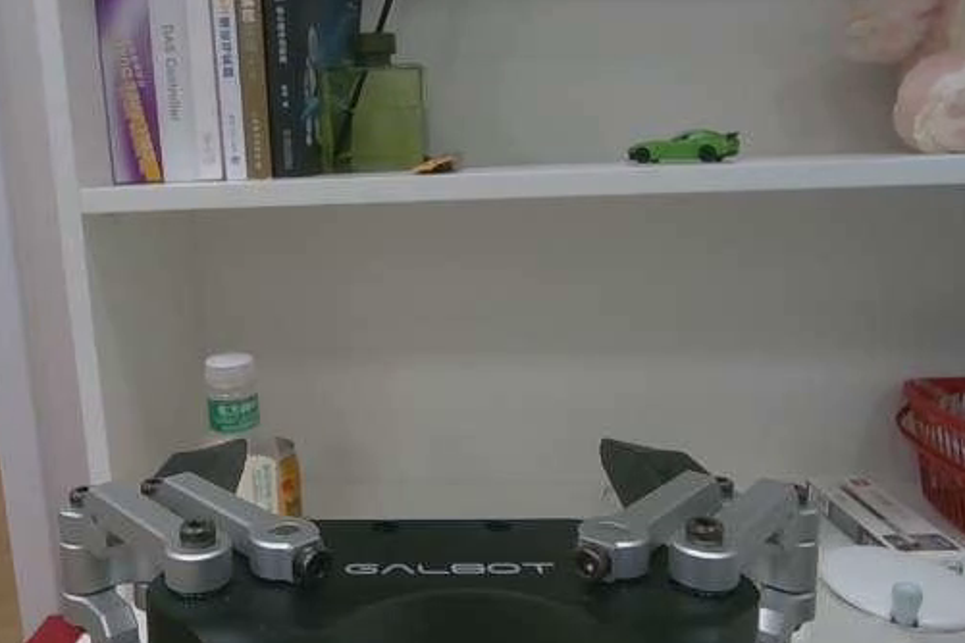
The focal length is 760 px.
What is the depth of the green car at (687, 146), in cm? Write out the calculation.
True span ≈ 8.0 cm
Edges: (630, 146), (740, 146)
Span in pixels = 740 - 630 = 110 px
Distance from the camera = focal length · true span / span in pixels = 760 · 8.0 / 110 = 55.3 cm
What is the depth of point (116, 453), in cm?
61.4
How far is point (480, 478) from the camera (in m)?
0.827
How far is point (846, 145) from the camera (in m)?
0.732
